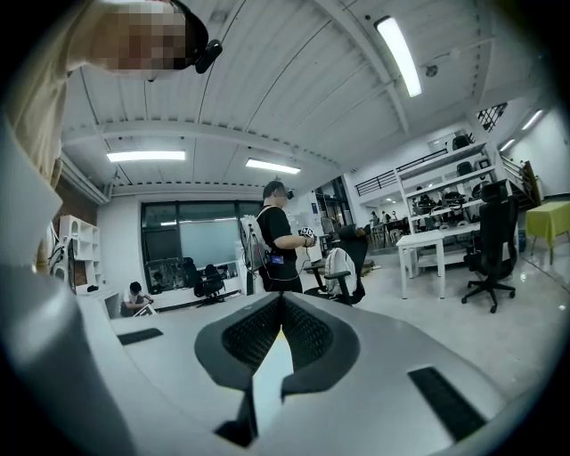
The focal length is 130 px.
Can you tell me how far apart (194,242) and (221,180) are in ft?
5.800

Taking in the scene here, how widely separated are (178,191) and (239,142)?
2.323 m

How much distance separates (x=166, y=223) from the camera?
2.842 m

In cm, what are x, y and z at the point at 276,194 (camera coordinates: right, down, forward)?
(-7.2, -27.9, 113.4)

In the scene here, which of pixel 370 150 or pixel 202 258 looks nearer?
pixel 370 150

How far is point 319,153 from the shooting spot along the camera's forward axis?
9.174ft

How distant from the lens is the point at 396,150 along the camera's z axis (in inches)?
183.85

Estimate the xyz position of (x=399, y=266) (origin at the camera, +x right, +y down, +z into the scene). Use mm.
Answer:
(2443, 849, 2298)

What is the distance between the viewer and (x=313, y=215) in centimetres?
486.0

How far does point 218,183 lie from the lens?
326.4 centimetres

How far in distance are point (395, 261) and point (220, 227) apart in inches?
177.98

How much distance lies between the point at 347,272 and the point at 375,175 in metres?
6.213

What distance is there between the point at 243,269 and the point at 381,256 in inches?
127.35

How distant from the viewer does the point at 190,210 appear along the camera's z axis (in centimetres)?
322.6

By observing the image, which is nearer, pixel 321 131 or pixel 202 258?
pixel 321 131

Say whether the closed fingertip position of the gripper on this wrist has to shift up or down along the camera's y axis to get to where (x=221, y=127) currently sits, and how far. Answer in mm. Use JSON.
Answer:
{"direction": "up", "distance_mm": 1520}

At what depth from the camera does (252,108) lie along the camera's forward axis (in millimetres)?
1433

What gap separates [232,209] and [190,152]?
2.102 meters

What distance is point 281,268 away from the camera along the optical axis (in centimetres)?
93.5

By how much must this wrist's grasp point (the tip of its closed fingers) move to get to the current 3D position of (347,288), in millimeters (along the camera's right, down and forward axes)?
(558, 484, 952)

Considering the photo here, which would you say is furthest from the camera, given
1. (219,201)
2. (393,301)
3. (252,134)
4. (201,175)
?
(219,201)

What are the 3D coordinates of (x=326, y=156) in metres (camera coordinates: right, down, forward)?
(0.996, -1.703, 2.942)

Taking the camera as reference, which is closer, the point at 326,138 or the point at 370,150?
the point at 326,138

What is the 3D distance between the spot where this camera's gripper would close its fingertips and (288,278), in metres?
0.882

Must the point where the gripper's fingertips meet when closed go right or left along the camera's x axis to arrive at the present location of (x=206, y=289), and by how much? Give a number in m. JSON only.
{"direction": "left", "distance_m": 1.454}

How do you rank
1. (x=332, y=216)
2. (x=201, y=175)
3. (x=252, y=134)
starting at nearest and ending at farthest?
(x=252, y=134) → (x=201, y=175) → (x=332, y=216)

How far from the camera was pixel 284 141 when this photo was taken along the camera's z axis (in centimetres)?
224.1
